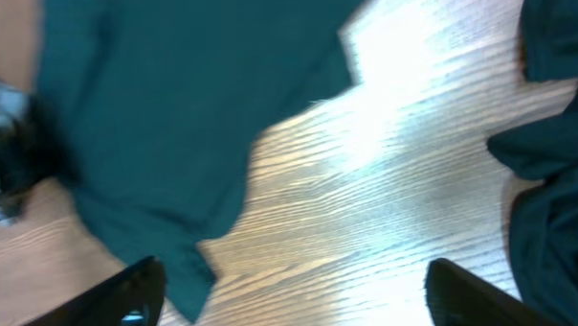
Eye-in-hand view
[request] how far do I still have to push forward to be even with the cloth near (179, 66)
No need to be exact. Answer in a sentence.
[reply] The fingertips would come level with the cloth near (179, 66) after a forward move of 0.33 m.
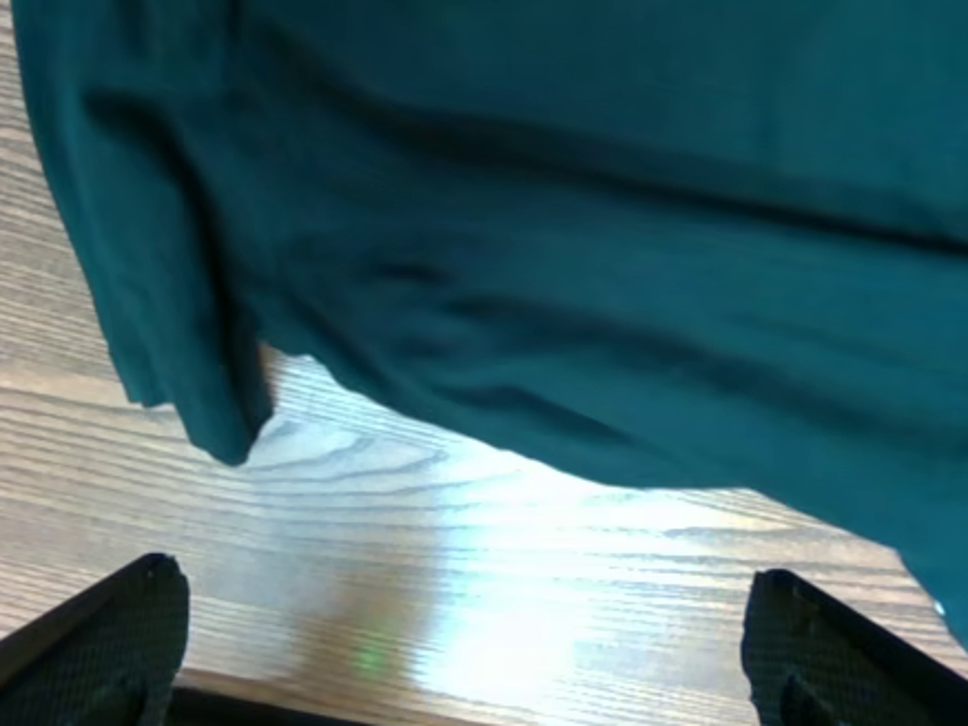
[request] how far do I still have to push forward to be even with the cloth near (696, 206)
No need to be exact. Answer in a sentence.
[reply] The fingertips would come level with the cloth near (696, 206) after a forward move of 0.15 m.
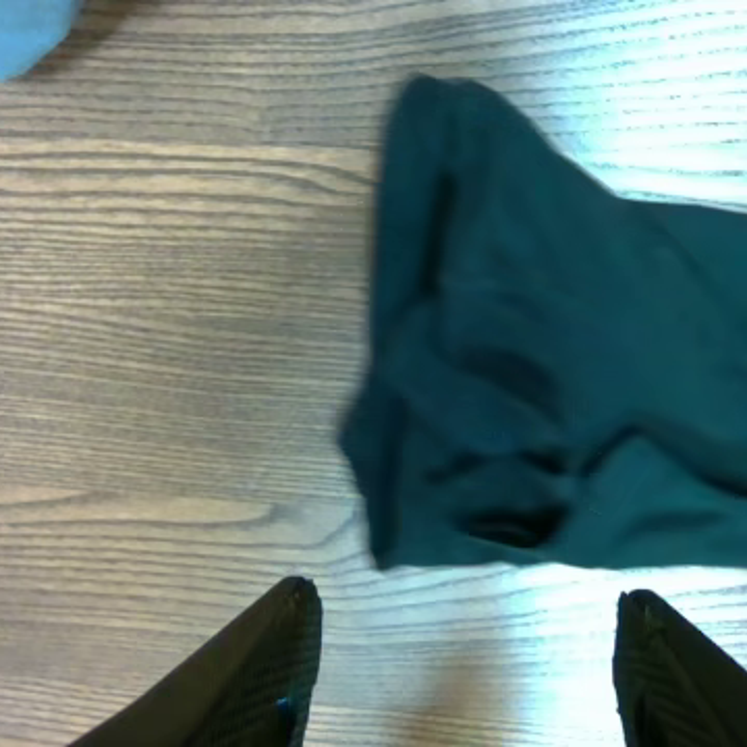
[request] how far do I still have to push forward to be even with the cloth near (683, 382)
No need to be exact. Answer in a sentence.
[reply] The fingertips would come level with the cloth near (683, 382) after a forward move of 0.18 m.
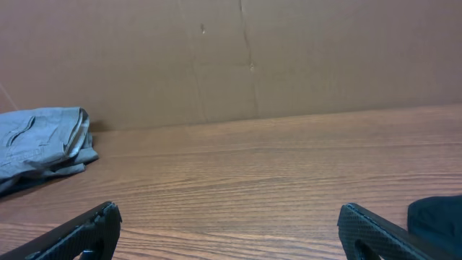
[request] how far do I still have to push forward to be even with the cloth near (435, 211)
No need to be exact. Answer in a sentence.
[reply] The fingertips would come level with the cloth near (435, 211) after a forward move of 0.14 m.
